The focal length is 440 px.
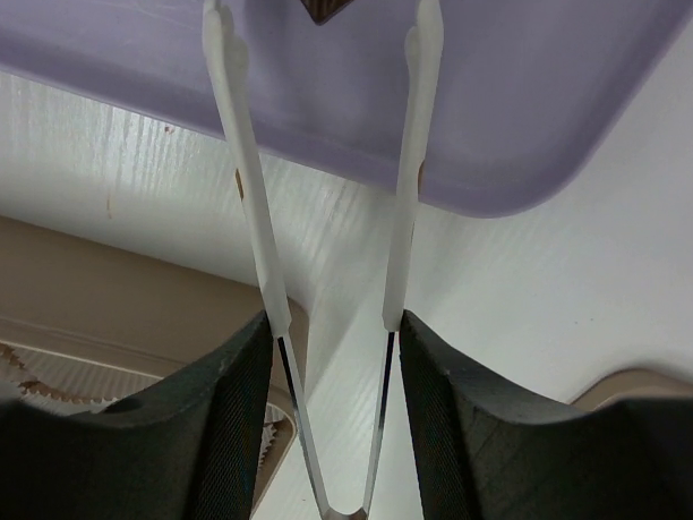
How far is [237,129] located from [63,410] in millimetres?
164

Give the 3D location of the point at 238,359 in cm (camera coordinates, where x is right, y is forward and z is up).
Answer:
(-2.5, 10.0, -2.3)

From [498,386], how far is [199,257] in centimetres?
15.2

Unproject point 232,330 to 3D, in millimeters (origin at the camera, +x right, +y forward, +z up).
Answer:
(-48, 187, -30)

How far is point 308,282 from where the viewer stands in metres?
0.209

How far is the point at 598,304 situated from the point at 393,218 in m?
0.117

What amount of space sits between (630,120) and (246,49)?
14.2 cm

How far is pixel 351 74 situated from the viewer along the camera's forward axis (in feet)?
0.500

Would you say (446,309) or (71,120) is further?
(446,309)

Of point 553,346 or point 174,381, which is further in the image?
point 553,346

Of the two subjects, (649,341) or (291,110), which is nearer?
(291,110)

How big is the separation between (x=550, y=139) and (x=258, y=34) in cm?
11.3

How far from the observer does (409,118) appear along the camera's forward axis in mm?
160

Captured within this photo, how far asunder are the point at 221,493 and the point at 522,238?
0.529 ft

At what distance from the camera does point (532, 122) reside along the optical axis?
16.4 cm

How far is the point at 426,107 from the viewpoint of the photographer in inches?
6.21

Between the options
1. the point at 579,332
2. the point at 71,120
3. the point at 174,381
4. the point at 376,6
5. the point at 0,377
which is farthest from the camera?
the point at 579,332

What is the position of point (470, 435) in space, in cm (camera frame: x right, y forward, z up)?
(1.9, 6.9, -2.8)

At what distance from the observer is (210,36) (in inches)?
5.34

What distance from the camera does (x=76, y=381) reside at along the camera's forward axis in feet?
0.686

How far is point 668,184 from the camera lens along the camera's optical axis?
7.13 inches

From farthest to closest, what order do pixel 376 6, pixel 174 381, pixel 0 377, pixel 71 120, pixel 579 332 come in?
pixel 579 332 → pixel 0 377 → pixel 71 120 → pixel 376 6 → pixel 174 381

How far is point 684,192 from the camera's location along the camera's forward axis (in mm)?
183
